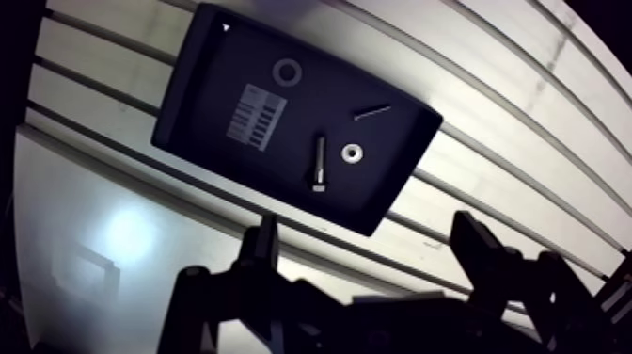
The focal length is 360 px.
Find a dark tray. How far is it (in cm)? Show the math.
Position in the image: (222, 83)
Edge pixels: (264, 193), (324, 52)
Span in the image = √((324 - 264)² + (193 - 52)²) = 153 px
Actual span ≈ 12.8 cm
Distance from the camera = focal length × actual span / span in the image = 360 × 12.8 / 153 = 30.1 cm
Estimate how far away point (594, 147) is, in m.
0.30
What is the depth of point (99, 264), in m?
0.37
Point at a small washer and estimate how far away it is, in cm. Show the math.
Position in the image: (288, 77)
Edge pixels: (272, 72), (301, 72)
Span in the image = 301 - 272 = 29 px
Actual span ≈ 2.3 cm
Distance from the camera = focal length × actual span / span in the image = 360 × 2.3 / 29 = 28.6 cm
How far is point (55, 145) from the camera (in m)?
0.31
